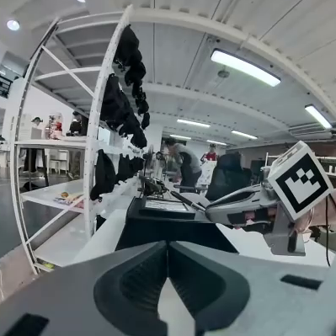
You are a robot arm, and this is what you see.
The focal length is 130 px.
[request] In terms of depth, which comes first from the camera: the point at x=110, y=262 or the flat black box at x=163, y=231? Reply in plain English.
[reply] Out of the point at x=110, y=262 and the flat black box at x=163, y=231, closest to the camera is the point at x=110, y=262.
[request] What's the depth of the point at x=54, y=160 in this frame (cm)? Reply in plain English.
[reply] The estimated depth of the point at x=54, y=160 from the camera is 304.5 centimeters.
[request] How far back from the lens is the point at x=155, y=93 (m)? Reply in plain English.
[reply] The camera is separated from the point at x=155, y=93 by 3.330 meters.
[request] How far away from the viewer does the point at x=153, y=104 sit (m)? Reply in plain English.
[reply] The point at x=153, y=104 sits 4.054 meters from the camera.
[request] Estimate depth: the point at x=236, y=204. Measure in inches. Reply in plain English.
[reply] Looking through the camera, the point at x=236, y=204 is about 7.2 inches away.
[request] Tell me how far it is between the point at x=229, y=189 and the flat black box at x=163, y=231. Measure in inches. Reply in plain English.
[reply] The direct distance between the point at x=229, y=189 and the flat black box at x=163, y=231 works out to 39.7 inches.
